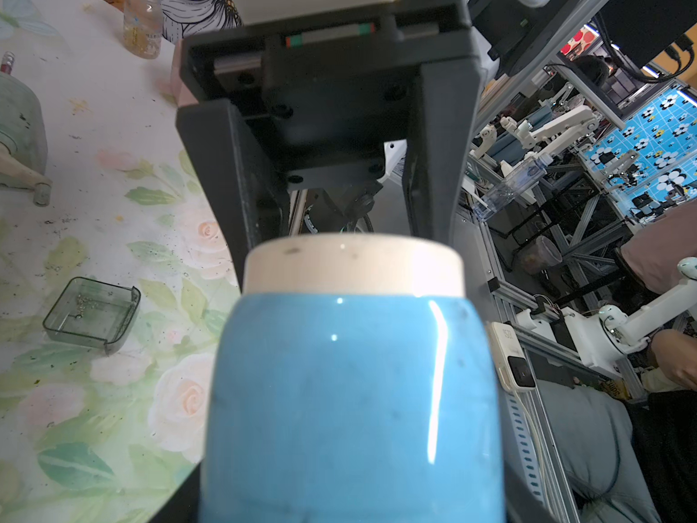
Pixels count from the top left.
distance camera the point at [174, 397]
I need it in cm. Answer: 30.9 centimetres
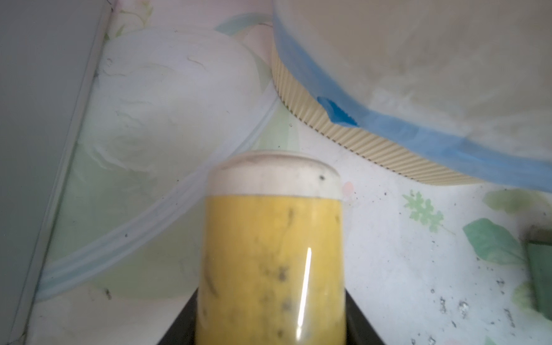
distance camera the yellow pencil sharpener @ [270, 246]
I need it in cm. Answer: 6.1 centimetres
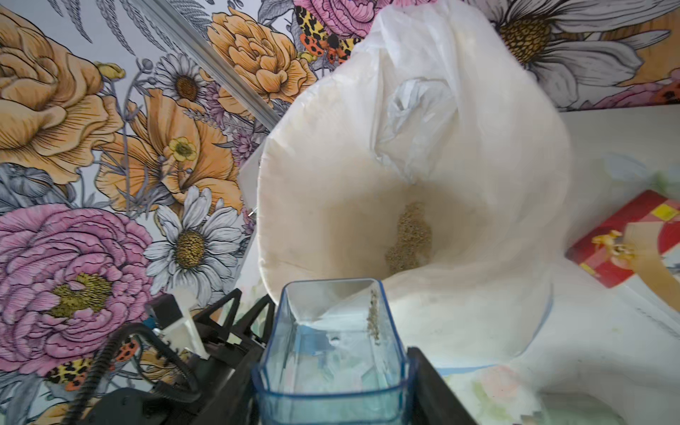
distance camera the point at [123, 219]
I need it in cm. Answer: 52.4 centimetres
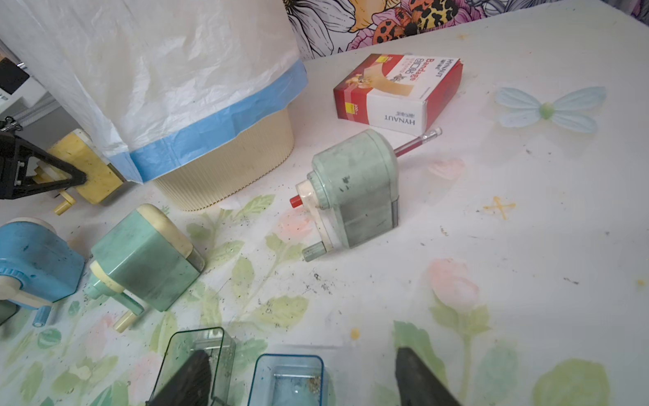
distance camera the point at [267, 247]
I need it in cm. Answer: 29.0 centimetres
